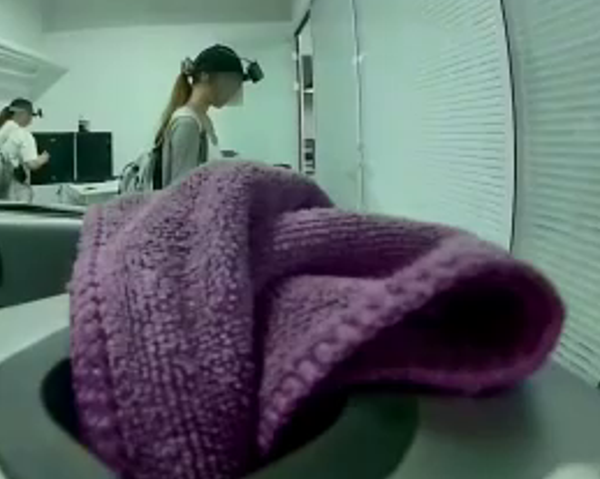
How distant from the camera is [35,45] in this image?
9.840 ft

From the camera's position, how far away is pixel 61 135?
2.519m

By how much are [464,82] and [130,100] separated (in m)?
3.675

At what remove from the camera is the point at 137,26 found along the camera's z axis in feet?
10.578

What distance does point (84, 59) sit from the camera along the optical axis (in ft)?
10.682

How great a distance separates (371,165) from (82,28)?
3842 millimetres

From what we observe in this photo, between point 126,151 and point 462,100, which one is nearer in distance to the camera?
point 462,100

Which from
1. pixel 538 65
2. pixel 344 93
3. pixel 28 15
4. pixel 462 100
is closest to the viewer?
pixel 538 65

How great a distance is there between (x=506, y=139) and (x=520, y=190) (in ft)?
0.421

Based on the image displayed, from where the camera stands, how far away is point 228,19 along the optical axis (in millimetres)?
3352

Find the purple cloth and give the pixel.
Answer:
(265, 306)

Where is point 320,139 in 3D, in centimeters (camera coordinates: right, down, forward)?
(18.4, -77.5, 277.9)

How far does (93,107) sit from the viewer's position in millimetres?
3446

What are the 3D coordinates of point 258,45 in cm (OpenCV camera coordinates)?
(-40.3, -213.8, 349.8)

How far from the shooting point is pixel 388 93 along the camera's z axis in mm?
1467

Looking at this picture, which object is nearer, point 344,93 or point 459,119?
point 459,119

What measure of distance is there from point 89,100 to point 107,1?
4.234 feet

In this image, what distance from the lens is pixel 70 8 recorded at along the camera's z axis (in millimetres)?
3006
